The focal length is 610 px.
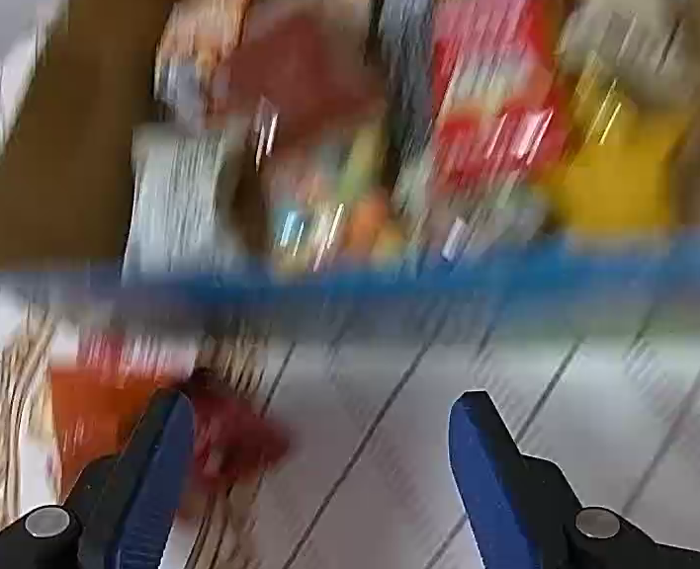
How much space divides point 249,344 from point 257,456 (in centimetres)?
5.5

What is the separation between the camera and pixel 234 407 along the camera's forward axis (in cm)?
28.5

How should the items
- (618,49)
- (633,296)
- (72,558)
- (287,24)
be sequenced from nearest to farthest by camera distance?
1. (72,558)
2. (633,296)
3. (618,49)
4. (287,24)

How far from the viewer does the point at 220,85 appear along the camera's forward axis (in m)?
0.318

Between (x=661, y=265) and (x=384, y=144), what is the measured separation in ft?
0.524

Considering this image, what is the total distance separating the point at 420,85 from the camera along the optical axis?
27.8cm

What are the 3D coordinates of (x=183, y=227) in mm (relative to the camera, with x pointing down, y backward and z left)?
(-27, -292, 82)

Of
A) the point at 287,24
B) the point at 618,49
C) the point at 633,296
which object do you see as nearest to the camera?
the point at 633,296

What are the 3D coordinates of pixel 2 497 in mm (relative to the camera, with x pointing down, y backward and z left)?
(143, -334, 223)

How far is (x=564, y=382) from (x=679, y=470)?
63 mm

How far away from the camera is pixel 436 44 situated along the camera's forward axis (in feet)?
0.888

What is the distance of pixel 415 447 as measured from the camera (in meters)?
0.255

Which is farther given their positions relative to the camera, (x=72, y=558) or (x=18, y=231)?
(x=18, y=231)

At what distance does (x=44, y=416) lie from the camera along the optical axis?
33.9 centimetres

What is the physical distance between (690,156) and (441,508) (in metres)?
0.193

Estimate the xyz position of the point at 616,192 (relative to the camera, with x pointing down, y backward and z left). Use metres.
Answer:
(-0.033, -0.208, -0.098)

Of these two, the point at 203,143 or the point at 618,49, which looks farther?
the point at 203,143

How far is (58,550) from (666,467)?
0.225 metres

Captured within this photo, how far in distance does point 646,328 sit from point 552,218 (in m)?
0.058

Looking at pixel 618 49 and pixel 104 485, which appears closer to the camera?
pixel 104 485

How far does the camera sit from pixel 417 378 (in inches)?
10.39

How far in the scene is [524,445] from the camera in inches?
9.45

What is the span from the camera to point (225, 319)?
25.0 centimetres
